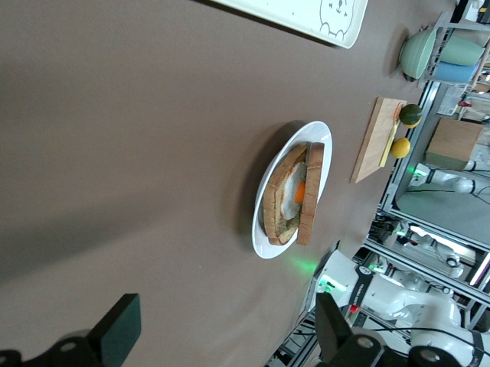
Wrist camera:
Query: how much further does the gripper need to advance to be level with the darker slice at (x=272, y=210)
I need it in meters. A rough figure will do.
Result: 0.24
Query: Does the darker slice at (x=272, y=210) lie left or right of the jaws?
Result: right
